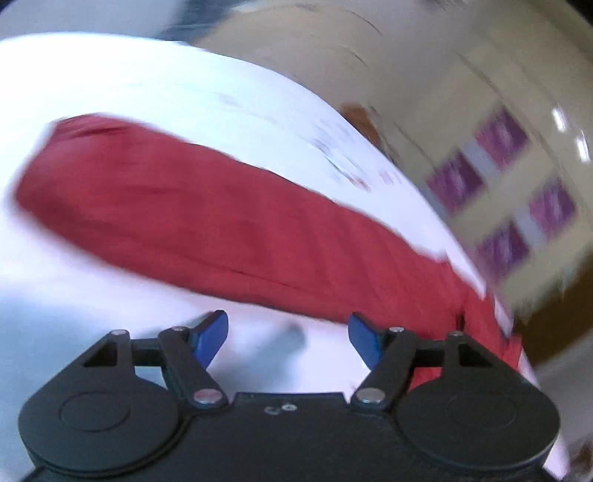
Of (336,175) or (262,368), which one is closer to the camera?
(262,368)

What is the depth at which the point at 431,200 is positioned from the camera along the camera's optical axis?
2202 millimetres

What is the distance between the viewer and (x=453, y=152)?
195.1cm

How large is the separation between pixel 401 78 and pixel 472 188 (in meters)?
1.09

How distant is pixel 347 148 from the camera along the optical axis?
0.49 metres

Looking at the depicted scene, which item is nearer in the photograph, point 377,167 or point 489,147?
point 377,167

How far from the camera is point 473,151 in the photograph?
1836mm

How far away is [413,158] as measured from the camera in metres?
2.19

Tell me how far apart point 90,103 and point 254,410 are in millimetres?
293

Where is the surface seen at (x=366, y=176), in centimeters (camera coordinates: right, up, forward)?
(13.3, 13.5, 45.5)

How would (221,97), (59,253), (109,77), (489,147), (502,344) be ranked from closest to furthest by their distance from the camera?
(59,253)
(109,77)
(221,97)
(502,344)
(489,147)

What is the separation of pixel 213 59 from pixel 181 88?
195 millimetres

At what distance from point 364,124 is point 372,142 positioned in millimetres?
128

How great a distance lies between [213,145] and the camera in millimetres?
258

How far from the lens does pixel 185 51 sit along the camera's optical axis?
376mm

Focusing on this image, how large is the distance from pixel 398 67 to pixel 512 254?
179.4 centimetres

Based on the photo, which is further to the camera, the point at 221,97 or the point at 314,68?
the point at 314,68

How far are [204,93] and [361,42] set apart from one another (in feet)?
4.06

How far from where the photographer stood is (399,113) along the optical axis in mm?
2118

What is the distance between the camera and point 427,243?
1.514ft

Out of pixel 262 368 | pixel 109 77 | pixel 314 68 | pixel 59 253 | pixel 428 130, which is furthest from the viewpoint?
pixel 428 130

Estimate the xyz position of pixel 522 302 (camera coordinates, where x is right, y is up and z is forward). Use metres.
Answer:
(2.340, -0.486, 2.025)

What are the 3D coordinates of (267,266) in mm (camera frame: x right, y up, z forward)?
(-14, -8, 176)
